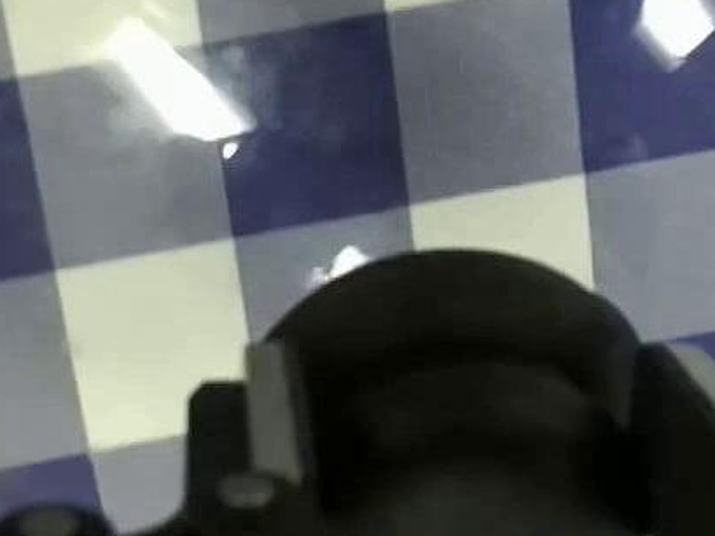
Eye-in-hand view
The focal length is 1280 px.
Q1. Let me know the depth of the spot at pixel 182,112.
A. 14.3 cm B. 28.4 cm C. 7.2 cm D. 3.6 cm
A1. B. 28.4 cm

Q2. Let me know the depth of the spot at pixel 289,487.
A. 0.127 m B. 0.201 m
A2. A. 0.127 m

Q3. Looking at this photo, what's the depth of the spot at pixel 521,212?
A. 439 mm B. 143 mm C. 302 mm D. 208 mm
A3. C. 302 mm

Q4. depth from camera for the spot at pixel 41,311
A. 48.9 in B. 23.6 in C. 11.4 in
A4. C. 11.4 in

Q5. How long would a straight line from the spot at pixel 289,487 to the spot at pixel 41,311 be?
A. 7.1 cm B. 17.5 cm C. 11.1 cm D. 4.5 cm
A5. B. 17.5 cm

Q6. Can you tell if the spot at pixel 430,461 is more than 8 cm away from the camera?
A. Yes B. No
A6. A. Yes

